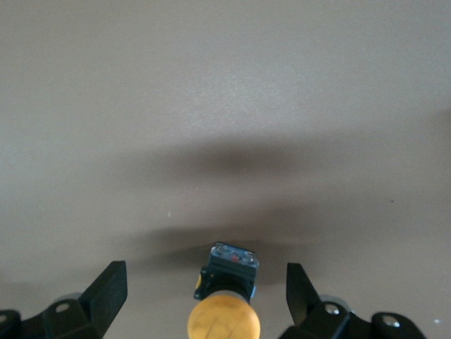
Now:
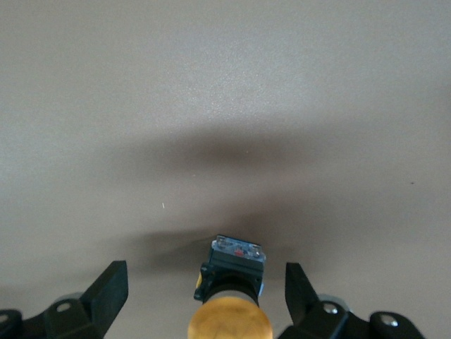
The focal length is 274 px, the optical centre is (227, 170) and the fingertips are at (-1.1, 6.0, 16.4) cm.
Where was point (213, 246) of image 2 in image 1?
[212, 252]
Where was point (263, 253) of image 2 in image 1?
[257, 260]
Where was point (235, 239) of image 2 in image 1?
[232, 246]
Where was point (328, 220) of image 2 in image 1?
[322, 226]
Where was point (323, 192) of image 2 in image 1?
[319, 200]
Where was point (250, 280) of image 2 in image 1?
[244, 283]
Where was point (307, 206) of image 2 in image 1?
[303, 213]
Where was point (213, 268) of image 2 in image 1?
[212, 271]
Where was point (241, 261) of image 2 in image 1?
[236, 266]
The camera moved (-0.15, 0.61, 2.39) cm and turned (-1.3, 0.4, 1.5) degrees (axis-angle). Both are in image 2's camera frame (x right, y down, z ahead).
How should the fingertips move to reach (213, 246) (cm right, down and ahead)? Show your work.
In image 1: (212, 252)
Lens distortion: small
With the camera's turn undone = (212, 252) rotated by (1.3, -0.4, -1.5) degrees = (212, 246)
Disparity in x = 212 - 213 = -1 px, too small to triangulate
Estimated depth ≈ 17.3 cm
Right of the camera = (x - centre x) × depth / focal length = (213 - 227) × 17.3 / 274 = -0.9 cm
Down from the camera = (y - centre y) × depth / focal length = (246 - 170) × 17.3 / 274 = 4.8 cm
Offset = (right, down, depth) - fingertips = (-0.9, 4.8, 17.3) - (-1.1, 6.0, 16.4) = (0.2, -1.2, 0.9) cm
Between the fingers? maybe
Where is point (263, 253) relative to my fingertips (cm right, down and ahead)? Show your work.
In image 1: (257, 260)
Lens distortion: small
With the camera's turn undone = (257, 260) rotated by (1.3, -0.4, -1.5) degrees = (257, 252)
Disparity in x = 257 - 263 = -6 px, too small to triangulate
Estimated depth ≈ 18.2 cm
Right of the camera = (x - centre x) × depth / focal length = (263 - 227) × 18.2 / 274 = 2.4 cm
Down from the camera = (y - centre y) × depth / focal length = (253 - 170) × 18.2 / 274 = 5.5 cm
Offset = (right, down, depth) - fingertips = (2.4, 5.5, 18.2) - (-1.1, 6.0, 16.4) = (3.5, -0.5, 1.8) cm
Between the fingers? no
